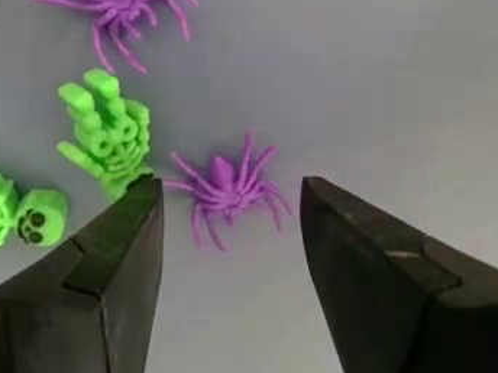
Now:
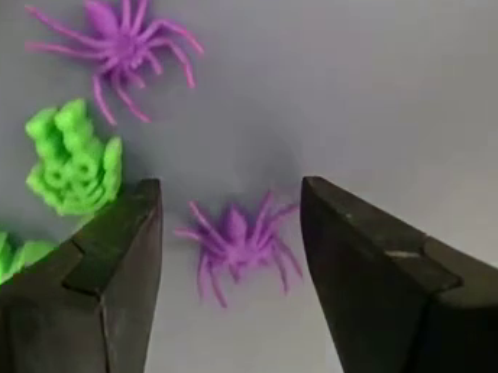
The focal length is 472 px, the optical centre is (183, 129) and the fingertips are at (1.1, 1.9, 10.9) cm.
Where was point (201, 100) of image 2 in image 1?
[195, 53]
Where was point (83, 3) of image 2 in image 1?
out of view
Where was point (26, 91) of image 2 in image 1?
[30, 43]
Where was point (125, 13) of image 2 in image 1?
out of view
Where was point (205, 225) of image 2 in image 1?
[193, 175]
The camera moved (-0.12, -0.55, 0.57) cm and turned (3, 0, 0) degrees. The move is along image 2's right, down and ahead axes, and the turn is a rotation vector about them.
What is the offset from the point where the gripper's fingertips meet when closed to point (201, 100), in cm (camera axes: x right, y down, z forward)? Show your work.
Same point in image 1: (195, 53)
Lens distortion: small
Corrected for the turn = (195, 53) rotated by (-3, 0, 0) degrees = (195, 78)
Disparity in y = 78 − 100 = -22 px
Pixels from centre = 78 − 129 = -51 px
Depth = (focal length × move down − pixels from centre × move ahead) ÷ disparity = (472 × (-0.55) − (-51) × 0.57) ÷ (-22) = (-259.6 − (-29.07)) ÷ (-22) = -230.53 ÷ (-22) = 10.5 cm
Right of the camera = (x − centre x) × depth ÷ focal length = (201 − 183) × 10.5 ÷ 472 = 0.4 cm
Down from the camera = (y − centre y) × depth ÷ focal length = (100 − 129) × 10.5 ÷ 472 = -0.6 cm
Offset = (right, down, depth) − fingertips = (0.4, -0.6, 10.5) − (1.1, 1.9, 10.9) = (-0.7, -2.5, -0.4) cm
Between the fingers? no
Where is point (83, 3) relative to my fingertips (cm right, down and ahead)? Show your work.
Same point in image 1: out of view, so can't triangulate
Depth ≈ 9.2 cm
Right of the camera = (x − centre x) × depth ÷ focal length = (83 − 183) × 9.2 ÷ 472 = -1.9 cm
Down from the camera = (y − centre y) × depth ÷ focal length = (3 − 129) × 9.2 ÷ 472 = -2.5 cm
Offset = (right, down, depth) − fingertips = (-1.9, -2.5, 9.2) − (1.1, 1.9, 10.9) = (-3.0, -4.4, -1.7) cm
Between the fingers? no
